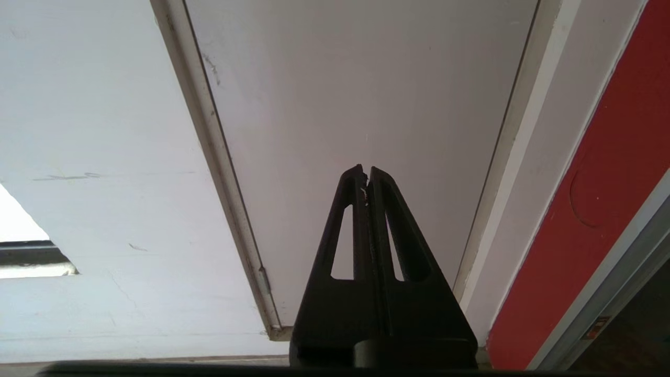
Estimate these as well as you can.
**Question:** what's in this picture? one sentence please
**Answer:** a black robot gripper points towards a plain white door set in a scuffed white wall, with a red strip of wall on the right.

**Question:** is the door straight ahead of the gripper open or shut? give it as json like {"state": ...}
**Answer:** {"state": "shut"}

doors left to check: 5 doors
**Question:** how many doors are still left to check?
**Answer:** 5 doors

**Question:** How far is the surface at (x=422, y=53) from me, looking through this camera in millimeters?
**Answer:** 531 millimeters

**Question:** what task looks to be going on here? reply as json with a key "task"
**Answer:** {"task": "unclear, the gripper is facing a door but isn't holding anything"}

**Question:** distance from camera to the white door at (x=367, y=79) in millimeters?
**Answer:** 557 millimeters

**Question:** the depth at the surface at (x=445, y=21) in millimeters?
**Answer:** 502 millimeters

